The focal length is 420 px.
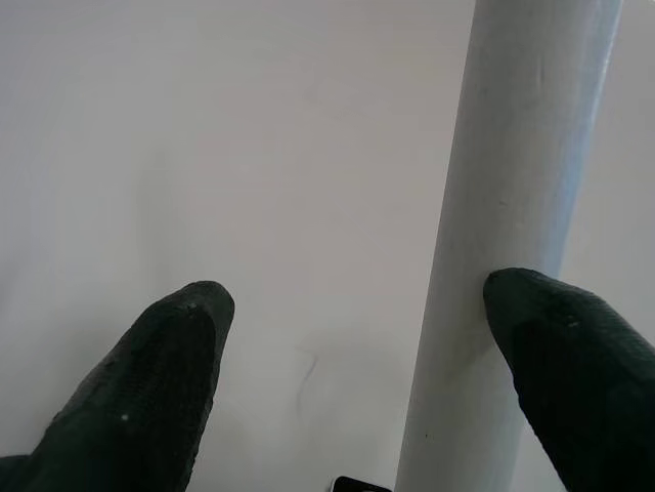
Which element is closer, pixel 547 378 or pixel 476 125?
pixel 547 378

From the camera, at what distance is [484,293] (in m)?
0.10

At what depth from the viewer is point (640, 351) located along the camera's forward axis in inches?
2.43

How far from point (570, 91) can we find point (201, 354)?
3.80 inches

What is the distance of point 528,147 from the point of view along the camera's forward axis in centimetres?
9.5

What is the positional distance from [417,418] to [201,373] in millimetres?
65

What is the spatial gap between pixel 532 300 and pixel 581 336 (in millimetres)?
14

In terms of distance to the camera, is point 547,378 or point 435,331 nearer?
point 547,378

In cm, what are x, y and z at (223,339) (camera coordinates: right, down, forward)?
(-2.5, 2.2, 9.4)

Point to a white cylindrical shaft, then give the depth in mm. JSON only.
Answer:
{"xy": [512, 237], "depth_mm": 98}

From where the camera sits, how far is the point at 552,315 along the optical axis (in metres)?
0.07

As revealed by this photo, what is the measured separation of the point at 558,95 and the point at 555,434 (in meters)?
0.07

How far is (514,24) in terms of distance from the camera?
9.3cm

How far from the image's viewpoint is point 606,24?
0.09m

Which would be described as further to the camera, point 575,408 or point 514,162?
point 514,162

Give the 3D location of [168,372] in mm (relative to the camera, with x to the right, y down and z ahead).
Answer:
(-27, 21, 68)

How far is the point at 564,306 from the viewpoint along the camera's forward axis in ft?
0.24

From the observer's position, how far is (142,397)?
0.205 feet
